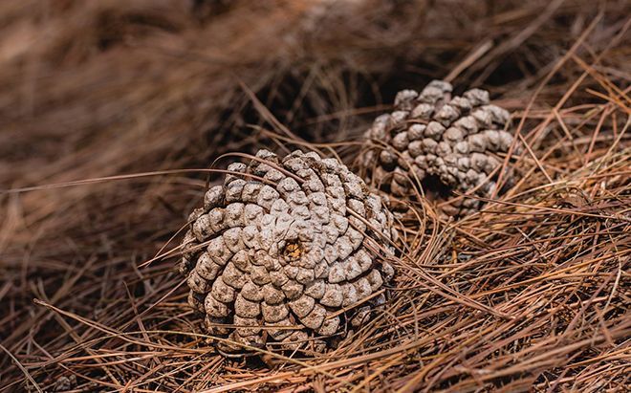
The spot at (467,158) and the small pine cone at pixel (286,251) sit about 4.2 inches from each other.
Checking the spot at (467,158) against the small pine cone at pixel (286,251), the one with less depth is the small pine cone at pixel (286,251).
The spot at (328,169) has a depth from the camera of 14.7 inches.
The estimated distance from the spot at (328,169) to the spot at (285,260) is 1.8 inches.
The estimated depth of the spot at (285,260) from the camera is 13.6 inches.
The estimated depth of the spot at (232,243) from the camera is 13.8 inches.
